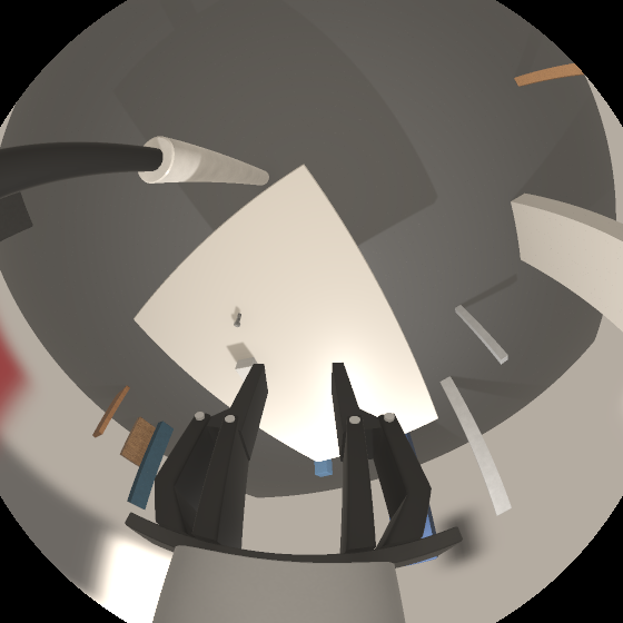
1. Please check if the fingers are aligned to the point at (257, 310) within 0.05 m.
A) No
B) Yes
A
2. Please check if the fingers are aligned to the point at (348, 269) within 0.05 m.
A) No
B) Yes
A
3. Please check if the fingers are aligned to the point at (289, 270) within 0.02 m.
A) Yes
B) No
B
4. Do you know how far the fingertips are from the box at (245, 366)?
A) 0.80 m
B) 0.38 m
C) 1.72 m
B
